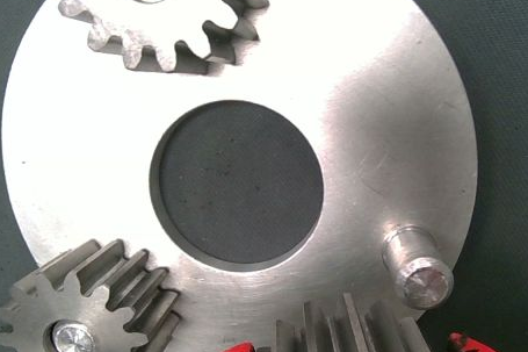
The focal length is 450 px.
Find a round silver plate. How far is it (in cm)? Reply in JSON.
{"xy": [348, 59], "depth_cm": 11.6}
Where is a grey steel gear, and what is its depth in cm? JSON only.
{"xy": [91, 318], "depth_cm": 11.1}
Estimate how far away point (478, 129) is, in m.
0.126
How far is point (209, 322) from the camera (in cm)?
14.1
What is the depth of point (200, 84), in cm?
11.9
